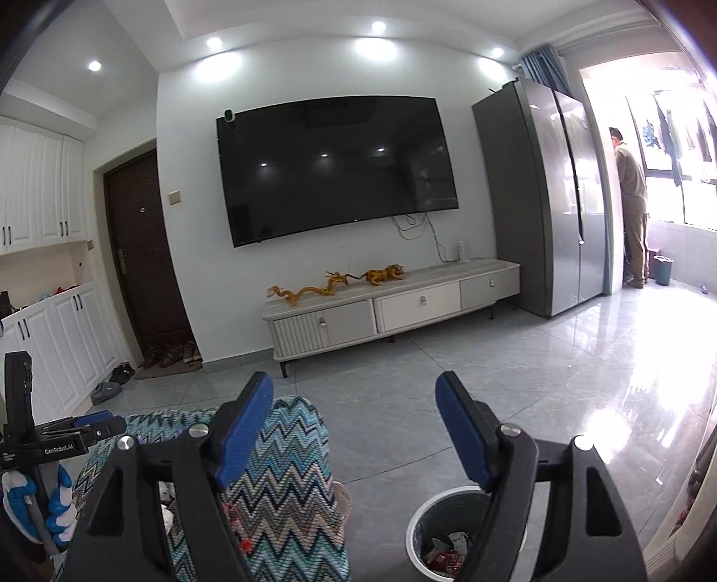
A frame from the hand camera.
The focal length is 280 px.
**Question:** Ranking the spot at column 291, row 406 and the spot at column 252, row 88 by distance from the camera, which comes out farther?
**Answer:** The spot at column 252, row 88.

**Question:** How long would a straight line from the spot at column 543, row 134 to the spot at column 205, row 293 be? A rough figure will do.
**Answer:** About 2.5 metres.

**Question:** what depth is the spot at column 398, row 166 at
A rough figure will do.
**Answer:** About 1.6 metres.

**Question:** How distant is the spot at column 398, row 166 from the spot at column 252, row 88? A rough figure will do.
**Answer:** About 1.1 metres.

